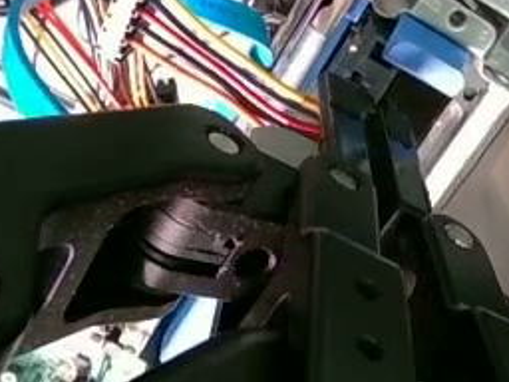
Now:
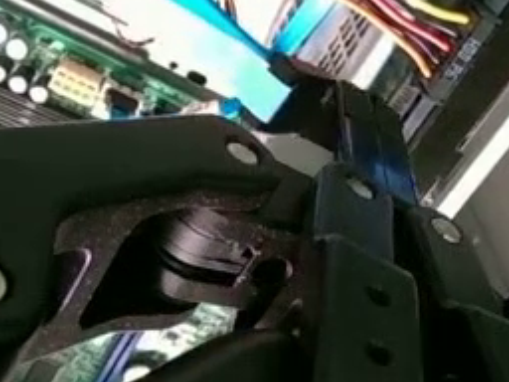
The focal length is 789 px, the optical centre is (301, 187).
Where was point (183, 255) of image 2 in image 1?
moved
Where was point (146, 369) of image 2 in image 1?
out of view
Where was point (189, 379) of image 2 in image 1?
on the gripper
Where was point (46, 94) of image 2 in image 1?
out of view
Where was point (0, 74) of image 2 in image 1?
out of view
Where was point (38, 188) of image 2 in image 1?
on the gripper
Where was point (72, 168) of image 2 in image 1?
on the gripper
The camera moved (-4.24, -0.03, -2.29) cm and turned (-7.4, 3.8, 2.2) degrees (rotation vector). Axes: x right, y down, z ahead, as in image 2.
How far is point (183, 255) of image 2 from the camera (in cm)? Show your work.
Same point in image 1: it moved, so can't triangulate
Estimated depth ≈ 11.4 cm
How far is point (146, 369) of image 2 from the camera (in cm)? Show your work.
Same point in image 1: out of view, so can't triangulate
Estimated depth ≈ 42.7 cm
